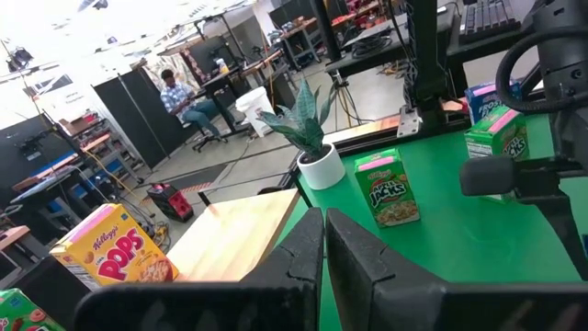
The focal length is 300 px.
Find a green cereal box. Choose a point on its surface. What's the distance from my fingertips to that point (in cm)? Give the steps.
Where the fingertips would meet: pixel (324, 220), depth: about 11.0 cm
Green cereal box: pixel (380, 175), depth: about 46.0 cm
Ahead = object depth - fingertip depth = 46.0 - 11.0 = 35.0 cm
Right of the fingertips: about 12.0 cm
Down from the fingertips: about -0.9 cm
Total distance = sqrt(ahead^2 + right^2 + down^2) = sqrt(35.0^2 + 12.0^2 + (-0.9)^2) = 37.0 cm
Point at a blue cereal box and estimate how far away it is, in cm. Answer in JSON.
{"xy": [484, 101], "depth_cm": 50.2}
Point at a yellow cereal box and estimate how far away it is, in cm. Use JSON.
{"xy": [107, 251], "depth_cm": 32.9}
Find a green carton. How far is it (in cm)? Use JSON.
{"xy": [23, 317], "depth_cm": 26.6}
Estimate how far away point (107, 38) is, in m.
5.167
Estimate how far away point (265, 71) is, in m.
5.240
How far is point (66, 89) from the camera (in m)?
4.815
